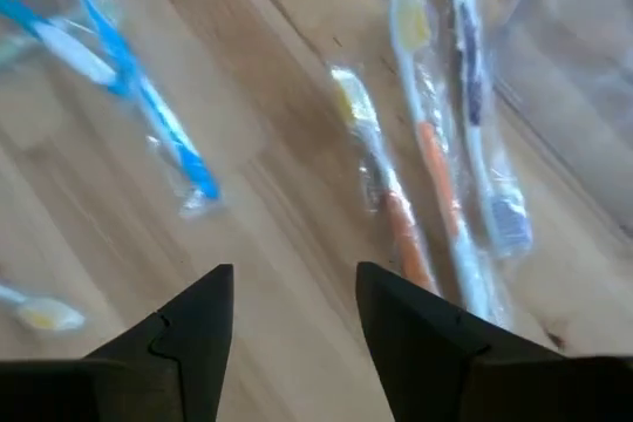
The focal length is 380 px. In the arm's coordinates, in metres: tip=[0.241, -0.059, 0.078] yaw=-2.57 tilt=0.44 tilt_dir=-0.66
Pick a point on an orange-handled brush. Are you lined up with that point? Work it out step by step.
Orange-handled brush: pixel (389, 194)
Going straight down, the gripper lands at: (313, 255)
Gap right in the picture ≈ 0.040 m
Gap up in the picture ≈ 0.033 m
Picture right, in the arm's axes = (cos(yaw), sin(yaw)) = (cos(-2.57), sin(-2.57)) = (-0.841, -0.541)
Picture up, in the arm's axes = (-sin(yaw), cos(yaw)) = (0.541, -0.841)
Move = gap right × picture right + gap up × picture up = 0.040 × (-0.841, -0.541) + 0.033 × (0.541, -0.841) = (-0.016, -0.049) m
New position = tip + move = (0.241, -0.059) + (-0.016, -0.049) = (0.225, -0.108) m
Distance to move = √((-0.016)² + (-0.049)²) = 0.052 m
Lined up (within 0.02 m)? 0.052 ≥ 0.02, so no
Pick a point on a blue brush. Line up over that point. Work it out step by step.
Blue brush: pixel (150, 111)
Going straight down, the gripper lands at: (313, 255)
Gap right in the picture ≈ -0.090 m
Gap up in the picture ≈ 0.080 m
Picture right, in the arm's axes = (cos(yaw), sin(yaw)) = (cos(-2.57), sin(-2.57)) = (-0.841, -0.541)
Picture up, in the arm's axes = (-sin(yaw), cos(yaw)) = (0.541, -0.841)
Move = gap right × picture right + gap up × picture up = -0.090 × (-0.841, -0.541) + 0.080 × (0.541, -0.841) = (0.119, -0.019) m
New position = tip + move = (0.241, -0.059) + (0.119, -0.019) = (0.360, -0.078) m
Distance to move = √(0.119² + (-0.019)²) = 0.121 m
Lined up before the move (within 0.02 m)? 0.121 ≥ 0.02, so no
